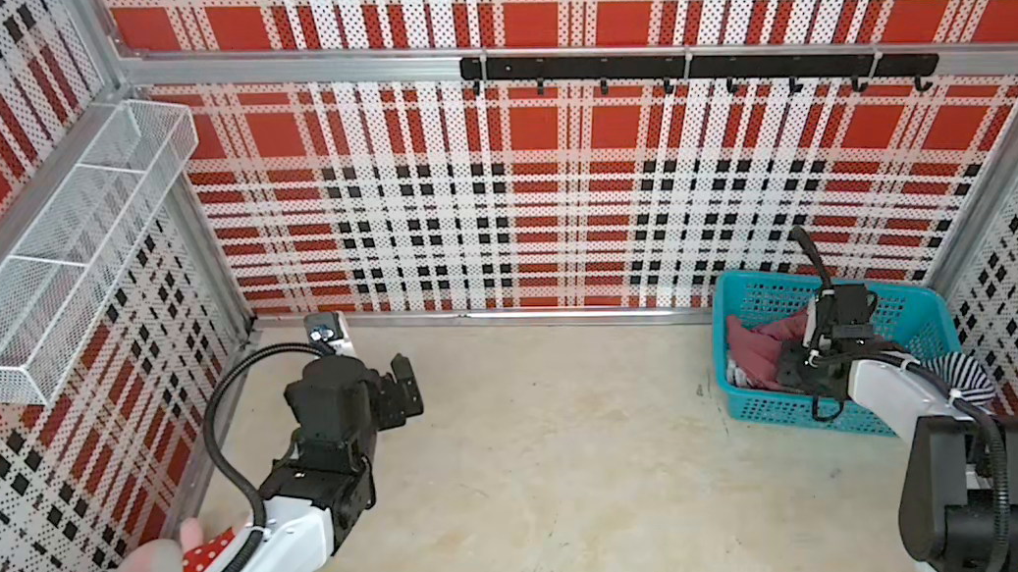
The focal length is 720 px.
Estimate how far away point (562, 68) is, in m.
0.908
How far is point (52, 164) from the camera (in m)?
0.800
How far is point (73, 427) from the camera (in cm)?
85.0
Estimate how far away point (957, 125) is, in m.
1.000
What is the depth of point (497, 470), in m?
1.042
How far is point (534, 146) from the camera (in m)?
1.041
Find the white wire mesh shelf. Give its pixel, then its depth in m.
(18, 343), 0.698 m
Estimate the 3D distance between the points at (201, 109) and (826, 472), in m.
1.007
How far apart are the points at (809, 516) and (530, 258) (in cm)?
59.7
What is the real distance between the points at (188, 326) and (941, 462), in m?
1.041
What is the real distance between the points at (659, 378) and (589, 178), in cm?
33.3
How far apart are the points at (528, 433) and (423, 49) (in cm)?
54.7
